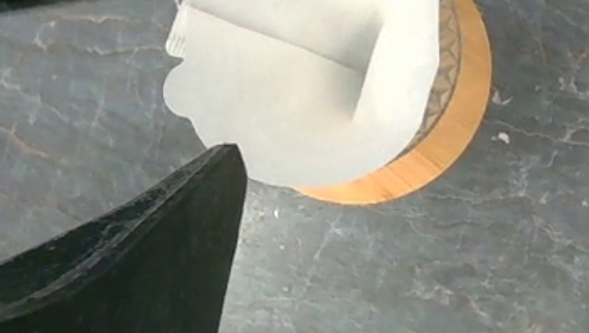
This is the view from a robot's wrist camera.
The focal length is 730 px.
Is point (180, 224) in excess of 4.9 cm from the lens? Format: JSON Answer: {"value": true}
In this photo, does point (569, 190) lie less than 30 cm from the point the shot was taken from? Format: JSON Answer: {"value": false}
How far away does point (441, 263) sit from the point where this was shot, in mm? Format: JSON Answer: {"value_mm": 454}
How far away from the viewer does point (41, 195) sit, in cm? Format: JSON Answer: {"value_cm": 52.0}
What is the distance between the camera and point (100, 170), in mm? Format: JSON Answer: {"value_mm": 510}
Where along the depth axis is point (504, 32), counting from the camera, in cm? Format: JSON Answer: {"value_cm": 44.6}
